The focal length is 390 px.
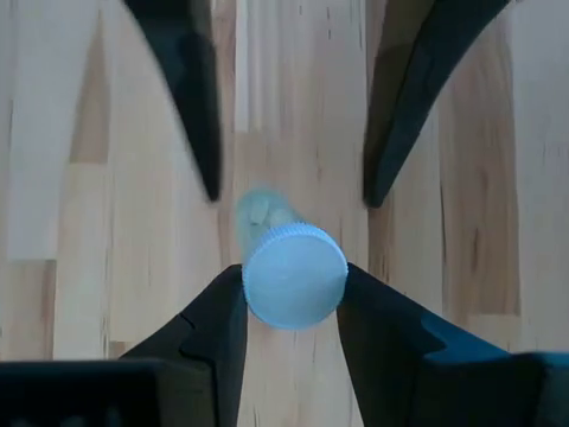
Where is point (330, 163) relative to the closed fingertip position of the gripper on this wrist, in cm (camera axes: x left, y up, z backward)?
(-2.6, 5.1, -13.9)

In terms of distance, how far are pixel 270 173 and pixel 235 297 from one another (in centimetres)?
17.5

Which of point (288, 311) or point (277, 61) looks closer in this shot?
point (288, 311)

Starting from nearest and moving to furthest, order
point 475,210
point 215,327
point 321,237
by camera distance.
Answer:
point 215,327 < point 321,237 < point 475,210

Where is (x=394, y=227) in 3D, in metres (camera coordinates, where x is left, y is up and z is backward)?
(-0.067, -0.008, -0.242)

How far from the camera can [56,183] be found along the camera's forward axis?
0.875ft

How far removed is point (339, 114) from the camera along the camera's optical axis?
25.0 cm

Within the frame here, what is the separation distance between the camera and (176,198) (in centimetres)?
25.8

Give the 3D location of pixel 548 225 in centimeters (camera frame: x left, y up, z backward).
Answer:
(-15.3, -0.7, -23.4)

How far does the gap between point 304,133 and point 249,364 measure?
0.502 feet

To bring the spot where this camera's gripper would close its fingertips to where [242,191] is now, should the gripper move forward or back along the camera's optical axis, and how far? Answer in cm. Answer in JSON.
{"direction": "forward", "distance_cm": 14.4}

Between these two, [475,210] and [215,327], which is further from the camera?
[475,210]

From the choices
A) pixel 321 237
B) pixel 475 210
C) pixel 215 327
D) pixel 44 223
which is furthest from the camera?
pixel 44 223

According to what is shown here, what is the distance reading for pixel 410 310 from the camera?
7.8 centimetres

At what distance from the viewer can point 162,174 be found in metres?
0.26

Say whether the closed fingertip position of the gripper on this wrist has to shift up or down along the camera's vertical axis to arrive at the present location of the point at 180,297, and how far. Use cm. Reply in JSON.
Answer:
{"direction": "down", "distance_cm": 3.7}

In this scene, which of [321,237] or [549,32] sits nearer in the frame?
[321,237]

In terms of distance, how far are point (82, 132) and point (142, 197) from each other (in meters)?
0.07

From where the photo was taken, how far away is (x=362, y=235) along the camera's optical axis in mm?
244

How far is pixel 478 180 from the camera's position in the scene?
23.9cm

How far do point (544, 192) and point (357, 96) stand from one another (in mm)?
124

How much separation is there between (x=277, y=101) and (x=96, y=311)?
19.0cm

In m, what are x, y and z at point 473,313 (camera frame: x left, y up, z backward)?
(-0.111, -0.059, -0.234)

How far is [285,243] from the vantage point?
8.9 cm

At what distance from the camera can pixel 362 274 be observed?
0.323ft

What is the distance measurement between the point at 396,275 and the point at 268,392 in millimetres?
109

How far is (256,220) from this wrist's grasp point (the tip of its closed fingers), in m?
0.14
